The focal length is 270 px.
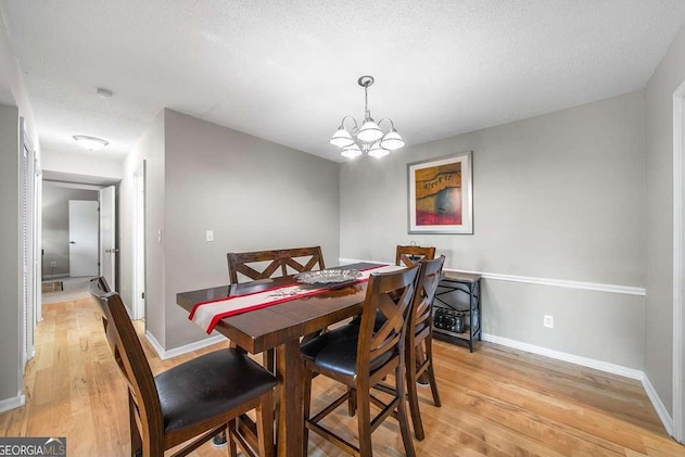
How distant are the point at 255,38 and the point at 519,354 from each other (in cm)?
328

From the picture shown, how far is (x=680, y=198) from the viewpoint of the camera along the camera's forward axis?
59.6 inches

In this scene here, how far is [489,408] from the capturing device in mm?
1797

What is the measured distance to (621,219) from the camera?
2.19 meters

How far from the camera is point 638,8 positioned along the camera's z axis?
1.35m

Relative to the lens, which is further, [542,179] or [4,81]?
[542,179]

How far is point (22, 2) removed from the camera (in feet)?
4.41

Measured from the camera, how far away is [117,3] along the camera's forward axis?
134cm

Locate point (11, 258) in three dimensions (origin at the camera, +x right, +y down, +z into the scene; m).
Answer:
(-2.18, 0.20, 1.82)

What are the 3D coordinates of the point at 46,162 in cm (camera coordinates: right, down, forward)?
(-390, -87, 363)

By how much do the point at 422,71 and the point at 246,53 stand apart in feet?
3.84

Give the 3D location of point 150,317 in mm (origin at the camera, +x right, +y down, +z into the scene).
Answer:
(-1992, 923, 2854)

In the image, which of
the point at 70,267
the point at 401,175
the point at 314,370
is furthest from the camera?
the point at 70,267

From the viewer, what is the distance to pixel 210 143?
2786 mm

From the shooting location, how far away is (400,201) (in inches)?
141

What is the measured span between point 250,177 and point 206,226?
0.74m

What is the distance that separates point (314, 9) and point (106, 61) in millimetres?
1459

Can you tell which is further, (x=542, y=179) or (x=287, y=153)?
(x=287, y=153)

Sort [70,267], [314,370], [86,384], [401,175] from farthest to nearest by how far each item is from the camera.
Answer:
[70,267] > [401,175] > [86,384] > [314,370]

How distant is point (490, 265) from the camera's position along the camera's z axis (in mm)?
2861

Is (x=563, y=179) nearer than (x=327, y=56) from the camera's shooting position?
No

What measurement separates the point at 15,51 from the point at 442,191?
357 centimetres

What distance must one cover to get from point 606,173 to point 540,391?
1827 mm
